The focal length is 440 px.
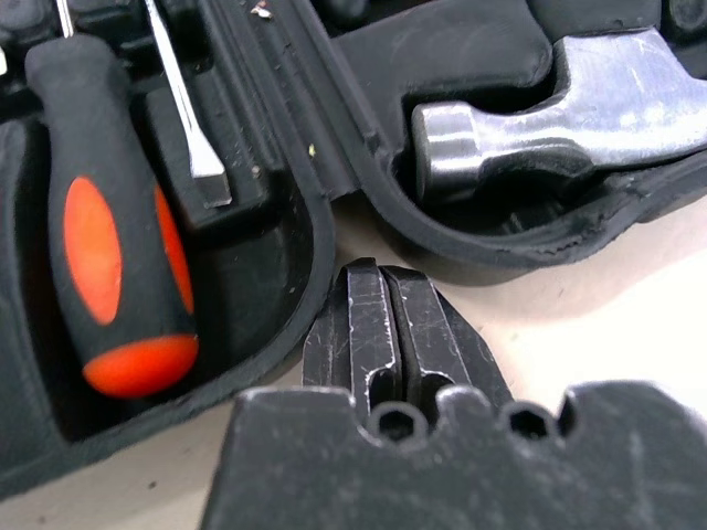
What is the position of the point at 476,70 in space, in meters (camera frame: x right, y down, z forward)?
(0.031, -0.047, 0.105)

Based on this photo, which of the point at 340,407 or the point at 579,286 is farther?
the point at 579,286

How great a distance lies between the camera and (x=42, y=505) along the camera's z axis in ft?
0.322

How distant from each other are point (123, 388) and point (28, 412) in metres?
0.018

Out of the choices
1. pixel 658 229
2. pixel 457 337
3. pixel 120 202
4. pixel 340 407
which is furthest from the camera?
pixel 658 229

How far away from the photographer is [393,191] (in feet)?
0.309

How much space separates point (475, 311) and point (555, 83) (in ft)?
0.193

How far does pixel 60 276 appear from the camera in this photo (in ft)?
0.294

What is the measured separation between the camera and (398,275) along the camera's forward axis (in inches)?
3.46

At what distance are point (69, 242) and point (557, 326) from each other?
0.112 m

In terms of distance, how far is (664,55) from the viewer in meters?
0.104

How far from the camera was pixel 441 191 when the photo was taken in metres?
0.100

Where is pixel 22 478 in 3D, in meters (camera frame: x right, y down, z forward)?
(-0.056, 0.037, 0.074)

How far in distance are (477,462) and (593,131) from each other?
0.281ft

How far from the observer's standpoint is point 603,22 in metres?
0.105

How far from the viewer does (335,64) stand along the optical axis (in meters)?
0.103

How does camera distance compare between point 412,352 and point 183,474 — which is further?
point 183,474

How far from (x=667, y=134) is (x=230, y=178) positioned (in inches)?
3.97

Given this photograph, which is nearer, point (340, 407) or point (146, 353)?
point (340, 407)

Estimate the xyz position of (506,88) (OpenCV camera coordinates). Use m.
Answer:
(0.038, -0.042, 0.104)

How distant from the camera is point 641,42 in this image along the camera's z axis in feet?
0.343

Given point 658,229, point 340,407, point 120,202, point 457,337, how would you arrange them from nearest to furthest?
1. point 340,407
2. point 457,337
3. point 120,202
4. point 658,229

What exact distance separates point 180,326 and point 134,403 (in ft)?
0.062
